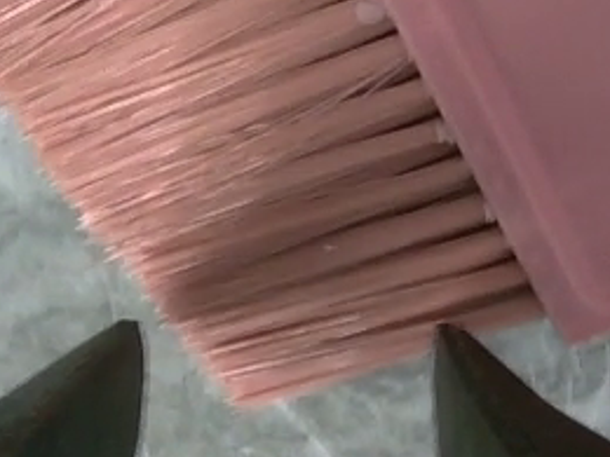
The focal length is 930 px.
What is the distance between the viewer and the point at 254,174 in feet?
0.451

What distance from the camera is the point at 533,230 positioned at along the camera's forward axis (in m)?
0.132

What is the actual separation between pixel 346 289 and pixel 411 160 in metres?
0.027

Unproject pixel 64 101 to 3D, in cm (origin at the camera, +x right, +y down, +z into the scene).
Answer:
(-3.5, -1.9, 13.6)

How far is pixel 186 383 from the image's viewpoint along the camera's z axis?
0.182 meters

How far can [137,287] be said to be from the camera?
169 millimetres

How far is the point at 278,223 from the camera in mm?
143

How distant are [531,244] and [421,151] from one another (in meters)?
0.022

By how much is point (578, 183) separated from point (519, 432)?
0.043 metres

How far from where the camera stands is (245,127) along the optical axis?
133 mm

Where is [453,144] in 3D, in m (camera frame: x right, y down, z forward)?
(0.021, -0.012, 0.128)

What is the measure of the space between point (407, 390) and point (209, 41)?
0.256 feet

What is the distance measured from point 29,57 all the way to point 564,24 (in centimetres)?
7.3

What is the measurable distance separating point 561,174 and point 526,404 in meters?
0.036

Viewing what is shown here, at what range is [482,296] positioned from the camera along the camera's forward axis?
0.470ft

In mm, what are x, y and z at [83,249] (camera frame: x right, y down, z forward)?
(-40, 4, 166)

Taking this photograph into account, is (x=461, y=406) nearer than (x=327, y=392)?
Yes

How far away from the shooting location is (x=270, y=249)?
5.73 inches

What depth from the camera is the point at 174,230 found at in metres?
0.147

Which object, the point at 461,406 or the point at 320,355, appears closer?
the point at 461,406
